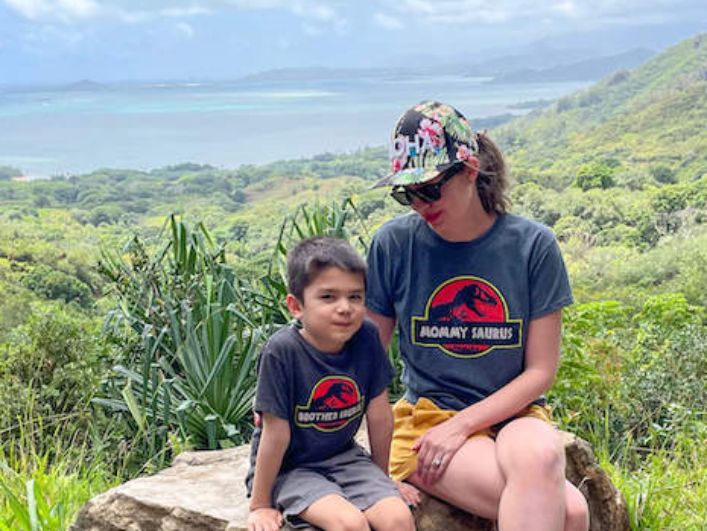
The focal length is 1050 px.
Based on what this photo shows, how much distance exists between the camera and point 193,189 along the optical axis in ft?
103

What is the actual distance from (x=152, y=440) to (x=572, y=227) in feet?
91.3

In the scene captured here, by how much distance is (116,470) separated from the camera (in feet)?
16.7

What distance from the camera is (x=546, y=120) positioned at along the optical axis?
5895cm

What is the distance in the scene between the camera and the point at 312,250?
8.71ft

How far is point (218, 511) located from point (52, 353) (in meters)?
4.23

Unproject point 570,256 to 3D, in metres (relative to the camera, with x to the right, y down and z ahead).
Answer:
(6.11, -0.24, 29.41)

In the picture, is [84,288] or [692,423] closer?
[84,288]

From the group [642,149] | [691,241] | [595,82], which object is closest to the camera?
[691,241]

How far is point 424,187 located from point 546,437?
0.74m

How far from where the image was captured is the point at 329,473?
2.84 meters

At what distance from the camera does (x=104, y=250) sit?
17.1 feet

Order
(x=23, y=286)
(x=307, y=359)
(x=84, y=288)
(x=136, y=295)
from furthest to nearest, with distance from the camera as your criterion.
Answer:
(x=23, y=286) > (x=84, y=288) > (x=136, y=295) > (x=307, y=359)

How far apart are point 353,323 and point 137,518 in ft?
2.95

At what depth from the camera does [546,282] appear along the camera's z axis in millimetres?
2861

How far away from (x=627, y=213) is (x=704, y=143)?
13.6 metres

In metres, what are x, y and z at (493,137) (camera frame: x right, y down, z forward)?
(0.40, -0.36, 3.01)

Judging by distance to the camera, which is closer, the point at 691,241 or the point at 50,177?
the point at 691,241

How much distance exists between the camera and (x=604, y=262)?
28.4 m

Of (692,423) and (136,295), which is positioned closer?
(136,295)

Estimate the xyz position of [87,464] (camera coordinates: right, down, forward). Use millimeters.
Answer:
(-1296, 974, 5117)

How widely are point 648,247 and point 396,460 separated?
27978 mm

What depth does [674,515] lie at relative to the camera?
4.01 m
